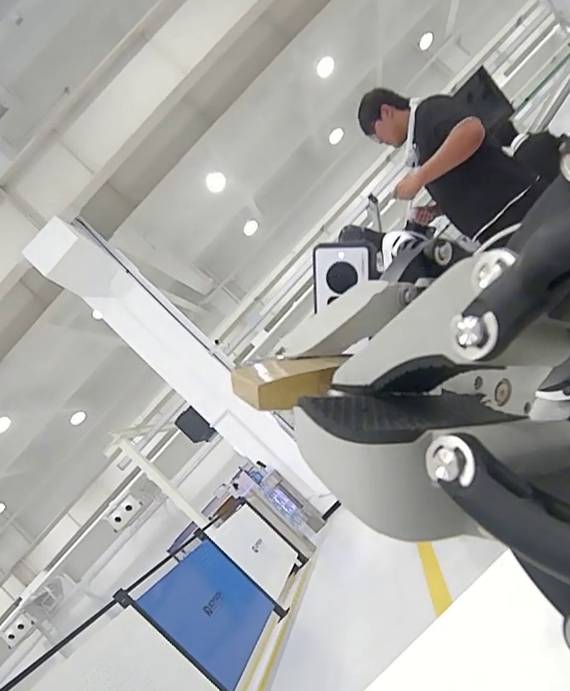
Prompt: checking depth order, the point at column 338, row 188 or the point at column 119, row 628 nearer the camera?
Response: The point at column 119, row 628

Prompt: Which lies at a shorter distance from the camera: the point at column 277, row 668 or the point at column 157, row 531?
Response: The point at column 277, row 668

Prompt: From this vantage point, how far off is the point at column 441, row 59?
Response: Approx. 6.38 m

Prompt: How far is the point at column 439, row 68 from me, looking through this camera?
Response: Approx. 6.38 m

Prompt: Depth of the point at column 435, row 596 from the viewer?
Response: Approx. 2.19 m

